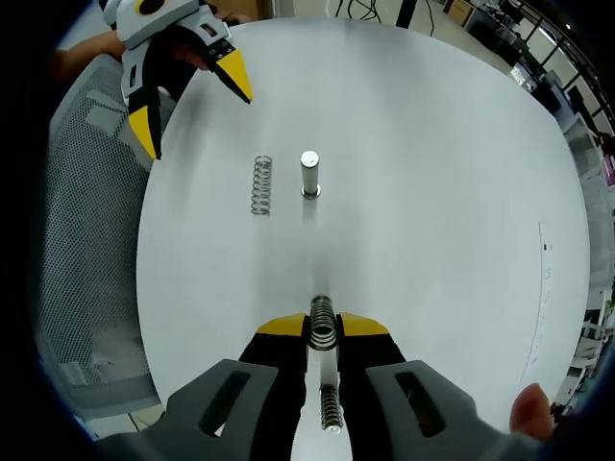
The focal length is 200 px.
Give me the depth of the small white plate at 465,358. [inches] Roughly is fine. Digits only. not found
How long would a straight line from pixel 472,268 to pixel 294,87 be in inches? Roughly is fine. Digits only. 11
